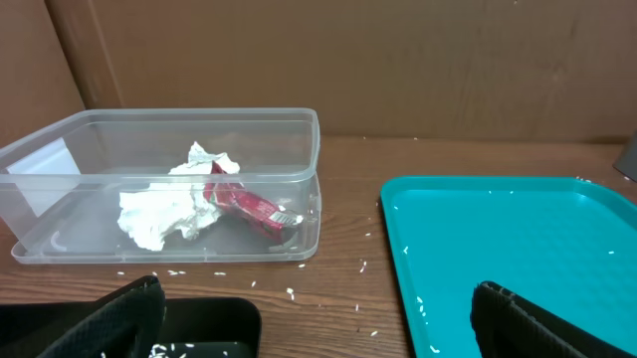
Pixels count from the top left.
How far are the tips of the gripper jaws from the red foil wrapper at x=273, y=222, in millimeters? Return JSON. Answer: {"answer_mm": 225}
